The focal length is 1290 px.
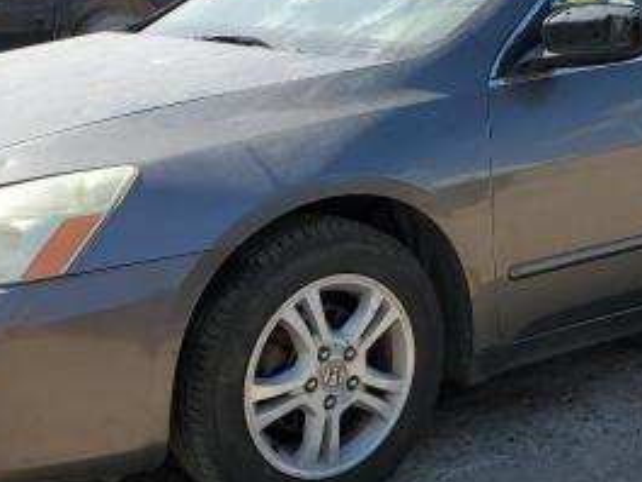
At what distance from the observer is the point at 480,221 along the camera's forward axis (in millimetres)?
3475

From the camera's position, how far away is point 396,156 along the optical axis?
131 inches

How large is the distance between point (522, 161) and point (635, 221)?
20.1 inches

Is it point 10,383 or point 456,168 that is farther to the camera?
point 456,168

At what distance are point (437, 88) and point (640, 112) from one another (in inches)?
28.6

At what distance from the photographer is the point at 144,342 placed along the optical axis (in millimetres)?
2940

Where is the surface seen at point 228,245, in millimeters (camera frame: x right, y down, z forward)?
(-210, 11, 3023)

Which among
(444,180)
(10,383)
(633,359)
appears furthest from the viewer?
(633,359)

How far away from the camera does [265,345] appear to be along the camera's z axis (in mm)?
3212

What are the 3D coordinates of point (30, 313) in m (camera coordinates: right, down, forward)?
(-0.62, 0.15, 2.83)

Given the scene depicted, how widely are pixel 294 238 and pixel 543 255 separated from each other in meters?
0.84

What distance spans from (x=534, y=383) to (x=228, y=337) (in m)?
1.52

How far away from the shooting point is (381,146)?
3.30 m

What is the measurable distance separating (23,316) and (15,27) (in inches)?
370

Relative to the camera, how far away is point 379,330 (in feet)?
10.9

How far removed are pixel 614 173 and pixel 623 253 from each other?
0.25 metres

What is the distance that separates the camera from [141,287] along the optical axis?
292 centimetres

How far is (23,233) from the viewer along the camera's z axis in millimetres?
2893

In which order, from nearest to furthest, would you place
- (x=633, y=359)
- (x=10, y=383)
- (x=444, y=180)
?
(x=10, y=383), (x=444, y=180), (x=633, y=359)

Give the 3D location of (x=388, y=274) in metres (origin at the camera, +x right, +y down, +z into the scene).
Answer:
(0.17, 0.09, 3.31)

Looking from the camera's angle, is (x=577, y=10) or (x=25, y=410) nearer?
(x=25, y=410)

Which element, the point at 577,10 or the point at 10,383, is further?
the point at 577,10

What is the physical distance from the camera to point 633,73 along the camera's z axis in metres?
3.82
